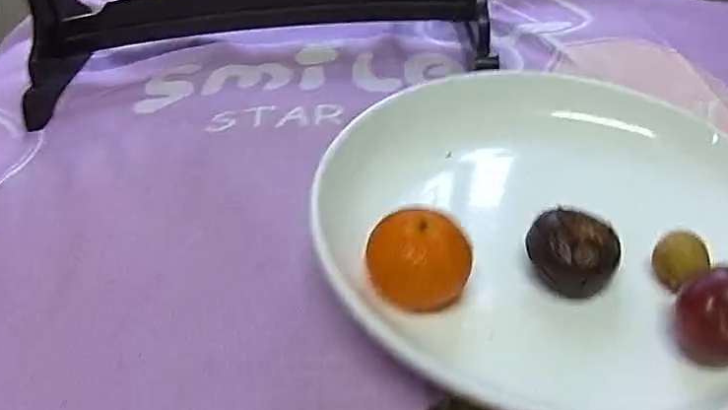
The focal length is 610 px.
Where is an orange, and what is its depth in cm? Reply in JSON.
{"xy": [420, 257], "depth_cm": 24.1}
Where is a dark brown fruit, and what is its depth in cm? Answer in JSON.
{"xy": [572, 252], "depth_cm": 25.4}
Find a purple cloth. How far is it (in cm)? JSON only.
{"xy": [21, 334], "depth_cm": 25.0}
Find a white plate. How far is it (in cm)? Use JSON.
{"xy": [612, 157], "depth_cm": 33.9}
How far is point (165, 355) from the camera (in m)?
0.25
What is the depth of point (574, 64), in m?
0.42
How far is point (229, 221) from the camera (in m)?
0.30
